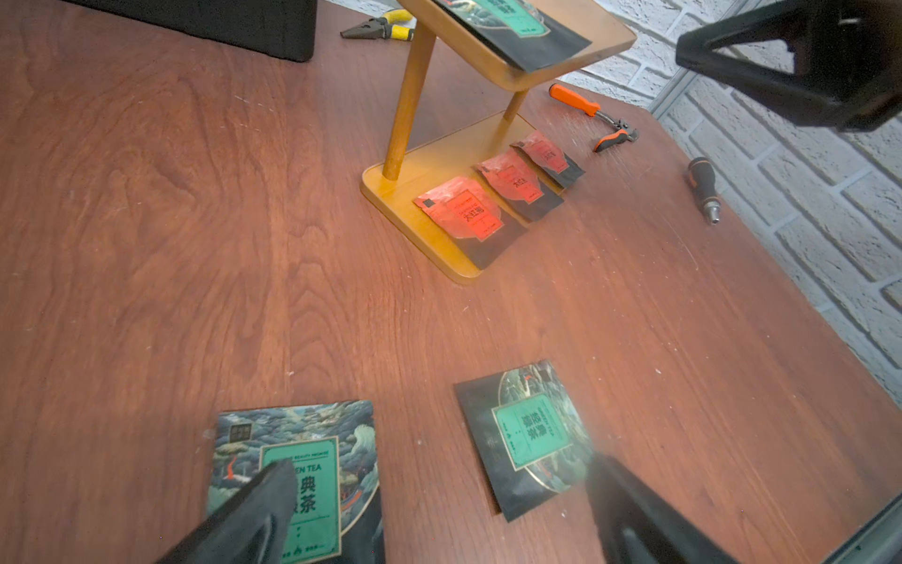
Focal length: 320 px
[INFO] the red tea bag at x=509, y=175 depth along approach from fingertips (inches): 12.0
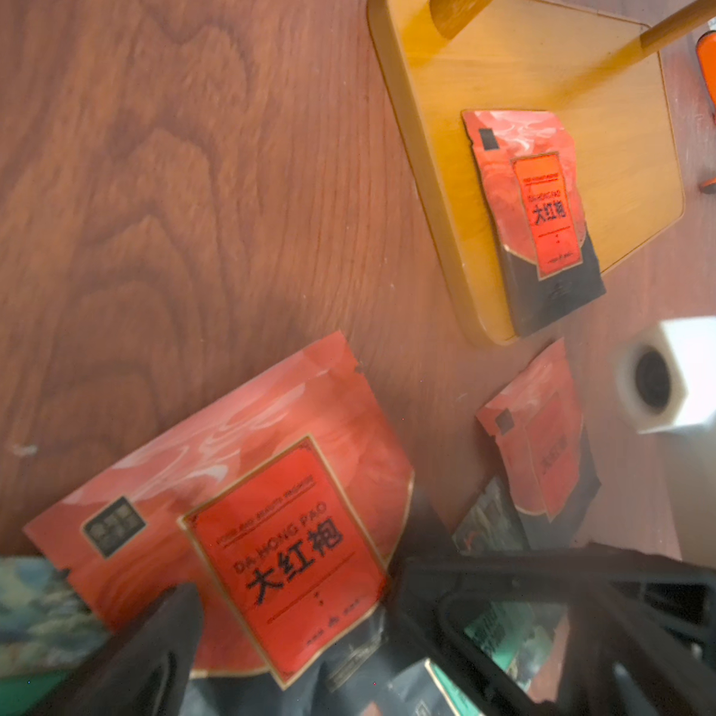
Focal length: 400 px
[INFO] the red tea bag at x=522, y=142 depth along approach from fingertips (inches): 5.5
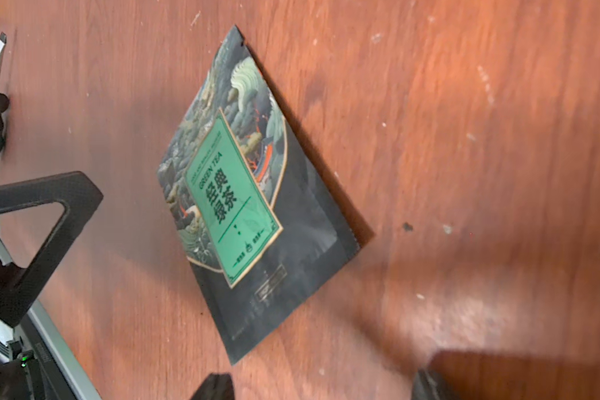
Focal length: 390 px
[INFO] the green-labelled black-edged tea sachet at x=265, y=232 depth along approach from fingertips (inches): 1.8
